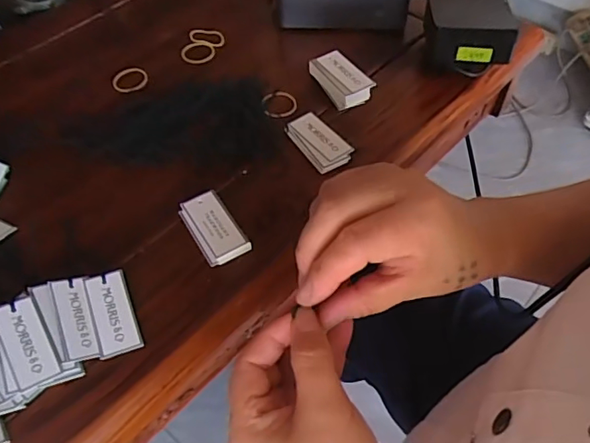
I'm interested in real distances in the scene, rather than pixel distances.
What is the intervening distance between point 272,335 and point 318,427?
55mm

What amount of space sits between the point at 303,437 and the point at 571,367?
118 millimetres

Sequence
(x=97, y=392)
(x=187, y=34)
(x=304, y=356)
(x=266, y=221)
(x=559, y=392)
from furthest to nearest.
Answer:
(x=187, y=34)
(x=266, y=221)
(x=97, y=392)
(x=304, y=356)
(x=559, y=392)

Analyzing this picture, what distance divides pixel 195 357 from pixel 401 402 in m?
0.40

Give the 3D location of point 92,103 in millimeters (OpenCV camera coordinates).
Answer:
(-182, -106, 471)

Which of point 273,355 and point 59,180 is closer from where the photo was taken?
point 273,355

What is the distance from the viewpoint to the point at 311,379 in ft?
0.79

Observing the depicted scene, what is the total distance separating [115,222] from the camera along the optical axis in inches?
15.47

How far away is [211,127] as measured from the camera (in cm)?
45.0

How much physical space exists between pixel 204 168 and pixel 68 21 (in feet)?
0.93

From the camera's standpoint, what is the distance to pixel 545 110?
1550 mm

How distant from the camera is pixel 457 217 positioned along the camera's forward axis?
266 millimetres

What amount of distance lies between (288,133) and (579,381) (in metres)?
0.30

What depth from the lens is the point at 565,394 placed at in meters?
0.21

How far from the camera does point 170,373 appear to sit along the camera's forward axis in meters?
0.33

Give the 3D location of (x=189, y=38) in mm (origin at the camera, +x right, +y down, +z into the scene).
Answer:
(-106, -185, 528)

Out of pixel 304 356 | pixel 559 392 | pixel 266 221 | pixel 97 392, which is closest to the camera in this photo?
pixel 559 392

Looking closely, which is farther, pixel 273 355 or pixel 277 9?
pixel 277 9

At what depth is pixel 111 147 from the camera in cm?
43.5

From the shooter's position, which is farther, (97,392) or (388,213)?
(97,392)

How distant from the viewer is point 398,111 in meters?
0.46

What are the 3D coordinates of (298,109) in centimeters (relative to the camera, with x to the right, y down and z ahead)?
(0.3, -9.9, 46.1)

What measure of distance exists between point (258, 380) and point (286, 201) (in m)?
0.17
